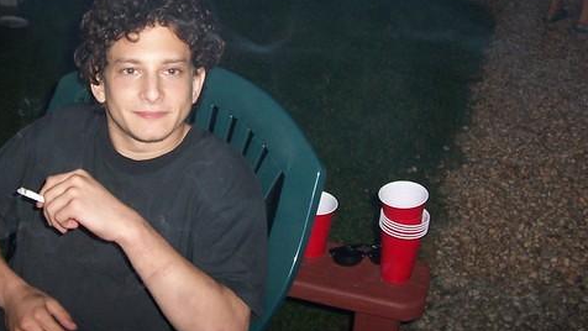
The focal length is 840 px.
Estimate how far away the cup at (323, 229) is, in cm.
180.2
